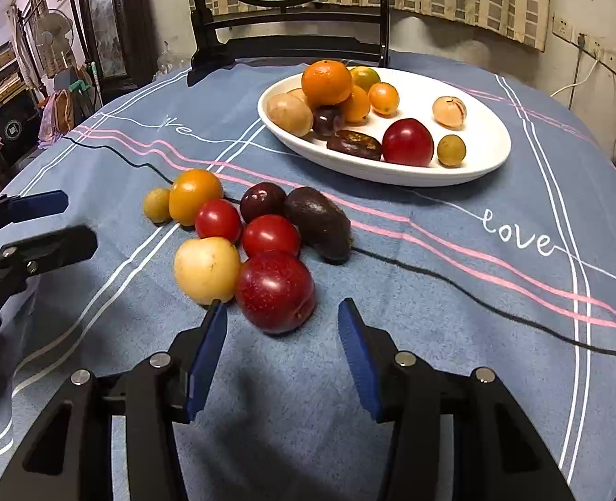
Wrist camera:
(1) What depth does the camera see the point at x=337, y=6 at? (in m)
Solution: 0.669 m
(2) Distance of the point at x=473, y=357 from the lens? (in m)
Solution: 0.119 m
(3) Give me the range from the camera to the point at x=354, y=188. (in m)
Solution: 0.205 m
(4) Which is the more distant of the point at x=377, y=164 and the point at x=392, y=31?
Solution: The point at x=392, y=31
